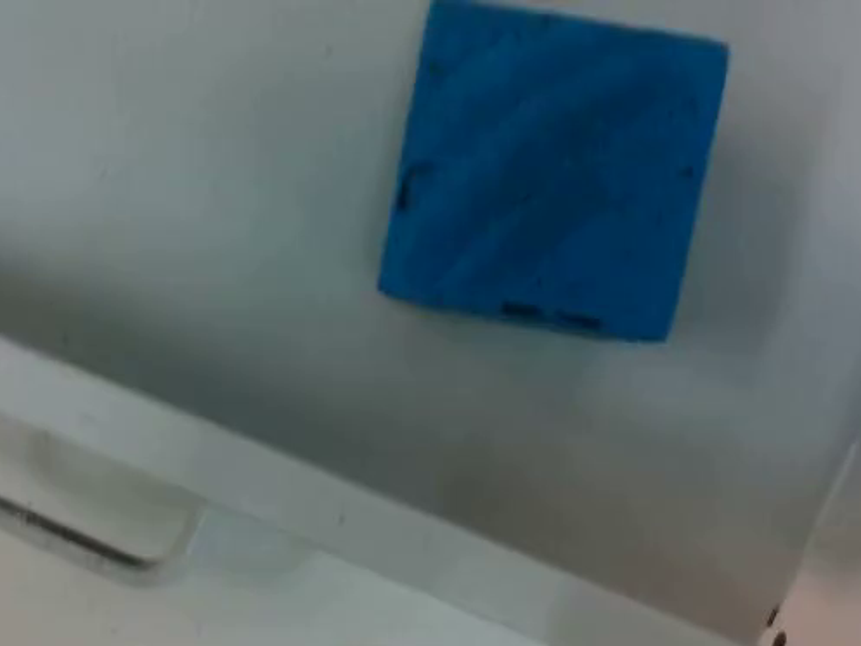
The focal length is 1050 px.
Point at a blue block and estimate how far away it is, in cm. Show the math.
Position in the image: (556, 174)
Opposite edges: (402, 142), (700, 198)
Span in the image = √((700 − 402)² + (198 − 142)²) = 303 px
Physical span ≈ 5.2 cm
Distance from the camera = focal length × physical span ÷ span in the image = 1050 × 5.2 ÷ 303 = 18.0 cm
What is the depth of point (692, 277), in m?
0.235
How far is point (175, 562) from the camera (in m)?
0.242
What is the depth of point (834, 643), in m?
0.234
